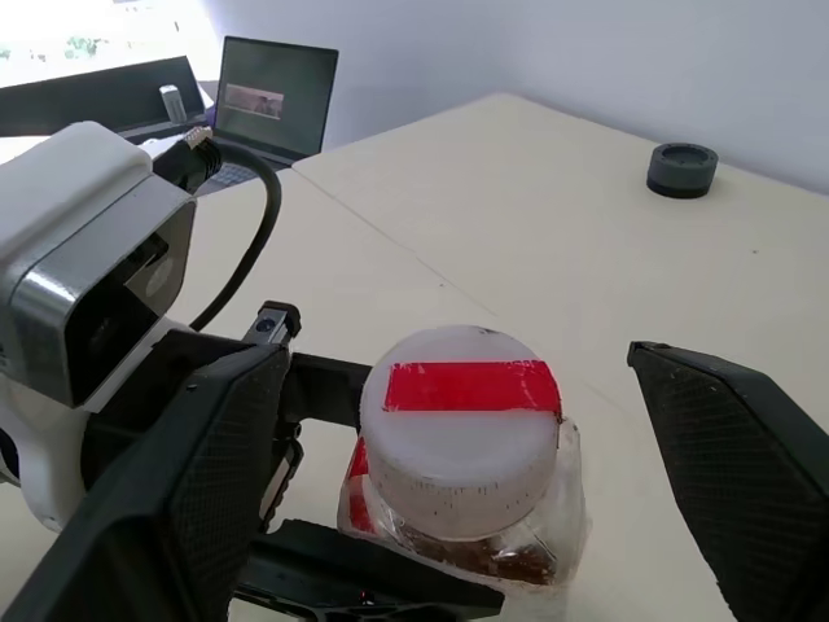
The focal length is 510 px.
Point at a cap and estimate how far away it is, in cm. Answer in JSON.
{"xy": [460, 421], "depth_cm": 9.6}
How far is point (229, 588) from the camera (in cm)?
7.1
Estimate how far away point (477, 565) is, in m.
0.108
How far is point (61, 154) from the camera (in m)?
0.104
